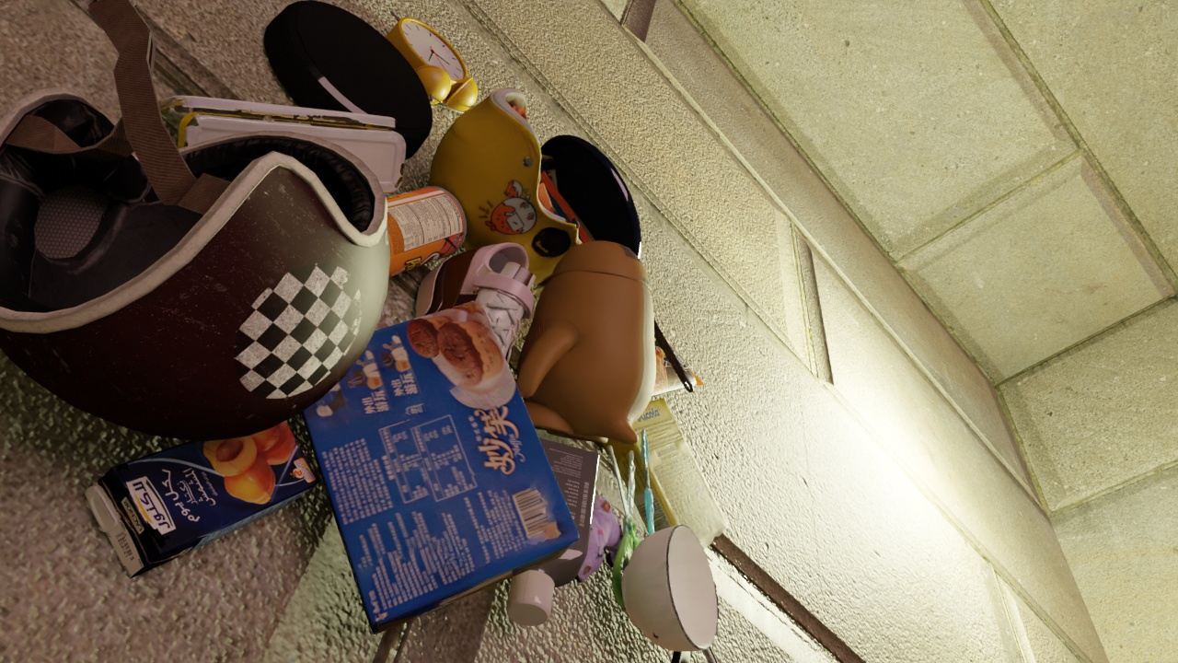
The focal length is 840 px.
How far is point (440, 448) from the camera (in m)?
0.600
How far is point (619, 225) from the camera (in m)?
1.034
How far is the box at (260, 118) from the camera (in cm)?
76.5
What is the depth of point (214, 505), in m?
0.529
